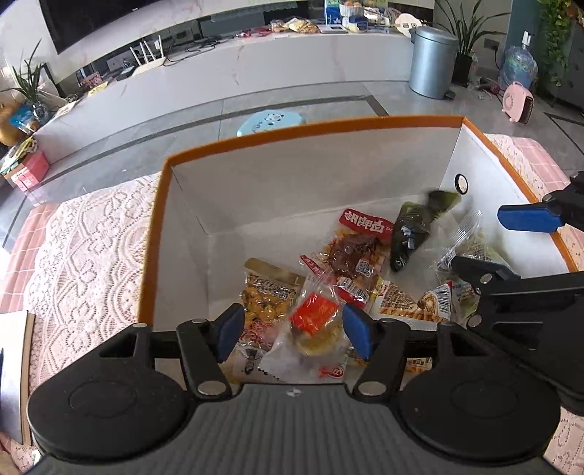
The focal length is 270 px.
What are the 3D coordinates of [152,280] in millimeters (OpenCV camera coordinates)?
(-88, 23, 153)

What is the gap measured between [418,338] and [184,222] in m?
0.208

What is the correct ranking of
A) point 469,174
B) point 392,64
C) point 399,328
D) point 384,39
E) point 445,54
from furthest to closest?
point 392,64
point 384,39
point 445,54
point 469,174
point 399,328

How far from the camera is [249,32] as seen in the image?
1.212 m

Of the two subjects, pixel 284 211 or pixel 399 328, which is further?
pixel 284 211

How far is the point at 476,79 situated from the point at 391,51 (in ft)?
2.645

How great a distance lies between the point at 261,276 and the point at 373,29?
156.6cm

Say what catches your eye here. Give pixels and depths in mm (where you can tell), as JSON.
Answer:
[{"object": "orange-rimmed box", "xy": [310, 126], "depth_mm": 210}, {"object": "red jerky pack", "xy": [356, 249], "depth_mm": 231}, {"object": "dark green pouch", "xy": [412, 230], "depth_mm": 237}, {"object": "clear-wrapped pastry pack", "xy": [314, 324]}]

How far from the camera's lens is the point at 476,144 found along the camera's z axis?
0.684ft

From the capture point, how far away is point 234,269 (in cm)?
27.0

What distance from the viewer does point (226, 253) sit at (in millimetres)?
280

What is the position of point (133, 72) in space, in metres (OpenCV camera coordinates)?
(-0.907, -0.973, 1.114)

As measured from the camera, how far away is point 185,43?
117.1 cm

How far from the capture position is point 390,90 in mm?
1265

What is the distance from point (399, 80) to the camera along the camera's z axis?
4.363ft

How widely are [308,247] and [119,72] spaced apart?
1.734 metres

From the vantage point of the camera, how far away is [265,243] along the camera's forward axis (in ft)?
0.928

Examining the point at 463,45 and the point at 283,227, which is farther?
the point at 463,45
